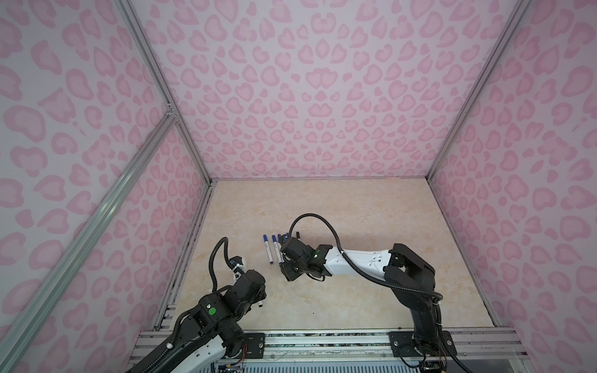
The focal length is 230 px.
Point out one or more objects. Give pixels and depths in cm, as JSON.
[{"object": "aluminium base rail", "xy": [354, 348], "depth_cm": 74.5}, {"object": "aluminium frame strut diagonal", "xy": [170, 118], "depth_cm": 90.1}]
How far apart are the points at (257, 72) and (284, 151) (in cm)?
37.1
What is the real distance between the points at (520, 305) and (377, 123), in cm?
82.5
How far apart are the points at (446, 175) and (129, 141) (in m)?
1.31
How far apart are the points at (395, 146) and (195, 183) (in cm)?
100.5
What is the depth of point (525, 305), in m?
0.75
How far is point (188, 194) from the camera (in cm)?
109.7
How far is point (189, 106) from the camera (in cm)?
95.4
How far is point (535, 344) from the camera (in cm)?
70.6
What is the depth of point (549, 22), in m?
0.65
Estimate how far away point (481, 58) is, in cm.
83.1
